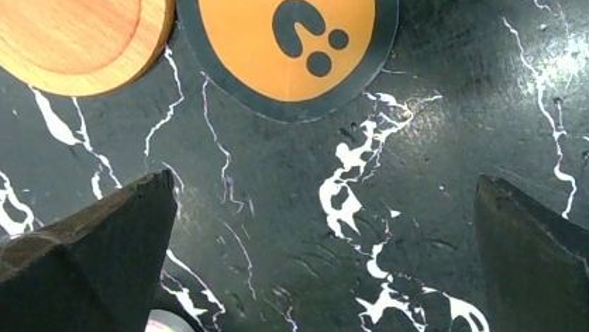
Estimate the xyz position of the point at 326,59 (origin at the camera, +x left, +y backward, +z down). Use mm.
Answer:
(-12, -227, -40)

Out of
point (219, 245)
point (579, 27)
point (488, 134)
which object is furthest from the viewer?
point (219, 245)

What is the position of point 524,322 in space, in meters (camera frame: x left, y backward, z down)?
(-0.040, -0.106, 0.027)

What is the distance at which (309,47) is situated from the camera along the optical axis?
0.23 metres

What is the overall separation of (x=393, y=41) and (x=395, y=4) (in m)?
0.01

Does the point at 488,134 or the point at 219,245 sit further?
the point at 219,245

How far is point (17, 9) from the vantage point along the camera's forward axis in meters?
0.24

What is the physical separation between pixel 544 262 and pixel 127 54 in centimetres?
18.7

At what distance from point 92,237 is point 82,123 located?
0.17 m

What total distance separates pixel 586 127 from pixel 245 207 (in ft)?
0.46

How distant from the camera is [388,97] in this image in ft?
0.75

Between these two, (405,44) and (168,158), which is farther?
(168,158)

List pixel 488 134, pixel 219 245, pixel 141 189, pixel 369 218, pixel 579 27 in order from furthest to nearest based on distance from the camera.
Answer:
pixel 219 245
pixel 369 218
pixel 488 134
pixel 579 27
pixel 141 189

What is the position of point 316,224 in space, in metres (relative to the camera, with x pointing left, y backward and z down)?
(-0.010, -0.259, 0.024)

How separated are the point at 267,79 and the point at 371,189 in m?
0.06

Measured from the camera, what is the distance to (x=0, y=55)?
9.93 inches

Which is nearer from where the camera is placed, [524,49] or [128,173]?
[524,49]

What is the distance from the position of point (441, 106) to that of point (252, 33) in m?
0.08

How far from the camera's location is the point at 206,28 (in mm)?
233

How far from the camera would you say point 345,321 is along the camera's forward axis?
277mm

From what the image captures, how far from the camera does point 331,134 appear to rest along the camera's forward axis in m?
0.24

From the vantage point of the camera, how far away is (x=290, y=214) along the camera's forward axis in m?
0.26

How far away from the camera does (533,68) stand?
0.21 m
